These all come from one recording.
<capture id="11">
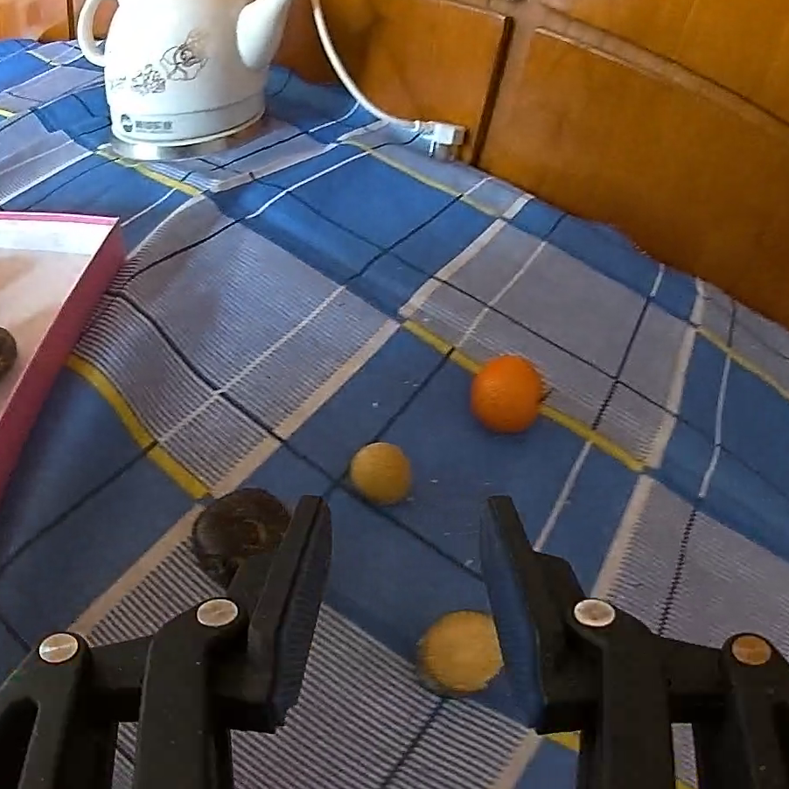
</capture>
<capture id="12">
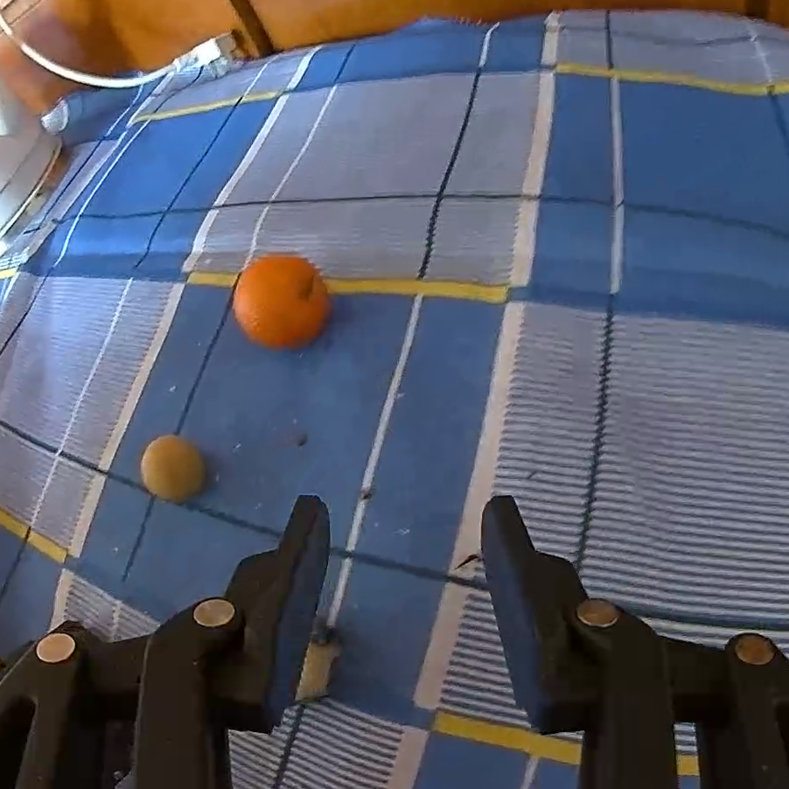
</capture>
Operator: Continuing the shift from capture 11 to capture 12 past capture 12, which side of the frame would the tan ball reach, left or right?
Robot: left
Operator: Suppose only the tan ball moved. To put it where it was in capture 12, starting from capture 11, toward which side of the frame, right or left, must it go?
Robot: left
